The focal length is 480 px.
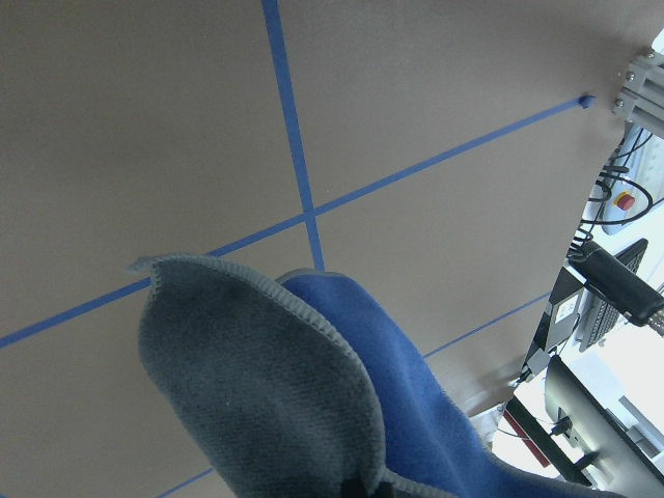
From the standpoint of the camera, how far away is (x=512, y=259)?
2.238 ft

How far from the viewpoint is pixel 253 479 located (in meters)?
0.174

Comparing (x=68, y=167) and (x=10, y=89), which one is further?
(x=68, y=167)

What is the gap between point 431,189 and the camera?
1.630 feet

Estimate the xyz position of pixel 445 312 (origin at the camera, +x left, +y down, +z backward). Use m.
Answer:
(-0.163, 0.088, -0.698)

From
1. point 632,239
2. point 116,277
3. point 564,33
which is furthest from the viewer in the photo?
point 632,239

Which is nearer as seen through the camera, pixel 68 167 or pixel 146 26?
pixel 146 26

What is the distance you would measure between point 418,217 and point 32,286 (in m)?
0.359

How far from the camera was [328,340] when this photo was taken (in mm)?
177

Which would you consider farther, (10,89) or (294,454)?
(10,89)

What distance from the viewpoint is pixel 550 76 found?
0.466 m

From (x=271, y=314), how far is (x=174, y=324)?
4.2cm

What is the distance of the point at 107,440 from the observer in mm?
526

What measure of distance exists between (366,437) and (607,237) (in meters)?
1.035

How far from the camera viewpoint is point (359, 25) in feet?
1.116

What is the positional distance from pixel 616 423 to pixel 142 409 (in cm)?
83.0

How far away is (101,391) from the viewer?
0.469m

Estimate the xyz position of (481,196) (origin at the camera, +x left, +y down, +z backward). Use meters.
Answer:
(-0.169, -0.063, -0.547)

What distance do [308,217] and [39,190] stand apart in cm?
21.2

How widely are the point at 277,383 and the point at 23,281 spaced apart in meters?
0.272

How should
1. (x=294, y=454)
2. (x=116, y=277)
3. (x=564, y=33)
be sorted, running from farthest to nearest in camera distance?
1. (x=564, y=33)
2. (x=116, y=277)
3. (x=294, y=454)

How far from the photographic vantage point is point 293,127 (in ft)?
1.217

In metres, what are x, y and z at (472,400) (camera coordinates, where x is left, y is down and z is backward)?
(-0.299, 0.319, -1.032)
